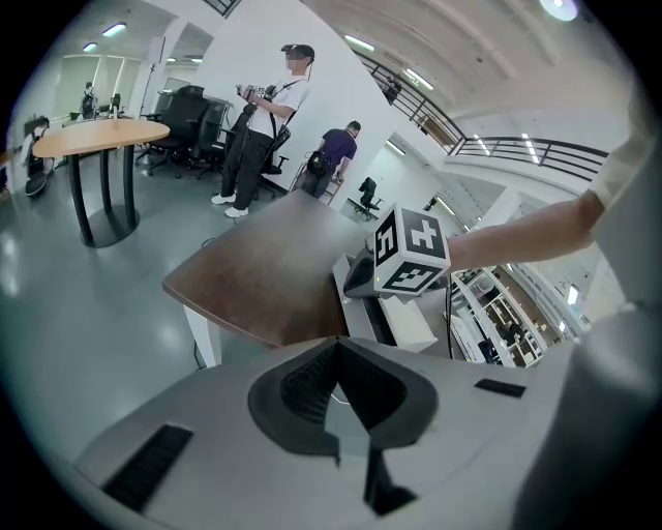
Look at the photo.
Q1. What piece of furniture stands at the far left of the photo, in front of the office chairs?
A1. A round table

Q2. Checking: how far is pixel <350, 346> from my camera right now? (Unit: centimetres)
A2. 9.4 cm.

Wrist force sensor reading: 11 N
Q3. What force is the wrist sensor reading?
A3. The wrist force sensor reads 11 N.

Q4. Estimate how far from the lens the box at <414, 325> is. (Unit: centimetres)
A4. 33.7 cm.

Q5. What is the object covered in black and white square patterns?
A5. A cube with printed markers

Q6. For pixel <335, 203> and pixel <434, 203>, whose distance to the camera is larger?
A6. Pixel <434, 203>.

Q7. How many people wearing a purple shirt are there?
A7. There is one person in a purple shirt.

